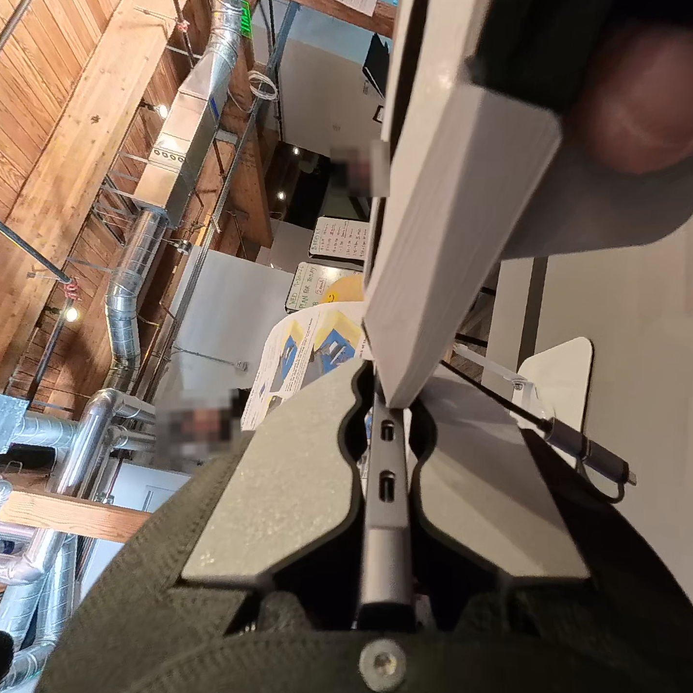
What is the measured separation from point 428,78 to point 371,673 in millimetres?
81

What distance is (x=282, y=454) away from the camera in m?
0.086

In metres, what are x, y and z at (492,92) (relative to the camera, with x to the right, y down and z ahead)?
(0.017, -0.029, 0.049)

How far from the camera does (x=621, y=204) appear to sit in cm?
6.7

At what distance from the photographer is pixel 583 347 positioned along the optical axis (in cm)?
42.6

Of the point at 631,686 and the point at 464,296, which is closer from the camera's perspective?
the point at 631,686

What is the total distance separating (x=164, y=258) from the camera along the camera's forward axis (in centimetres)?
448.6

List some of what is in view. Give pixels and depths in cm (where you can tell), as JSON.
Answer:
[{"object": "cable", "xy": [586, 452]}, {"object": "slim grey USB hub", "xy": [387, 481], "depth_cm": 7.7}]

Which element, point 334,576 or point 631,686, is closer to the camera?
point 631,686

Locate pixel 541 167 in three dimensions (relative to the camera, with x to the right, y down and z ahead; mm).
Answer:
(27, -24, 54)

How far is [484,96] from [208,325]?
17.247ft

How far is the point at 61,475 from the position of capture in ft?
9.254

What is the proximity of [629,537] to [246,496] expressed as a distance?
7.0cm

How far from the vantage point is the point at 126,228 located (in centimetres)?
443.9

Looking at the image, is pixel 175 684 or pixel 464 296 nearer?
pixel 175 684

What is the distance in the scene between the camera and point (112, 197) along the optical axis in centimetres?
411.4

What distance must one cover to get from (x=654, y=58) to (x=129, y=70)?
179.16 inches

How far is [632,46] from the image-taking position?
0.165 feet
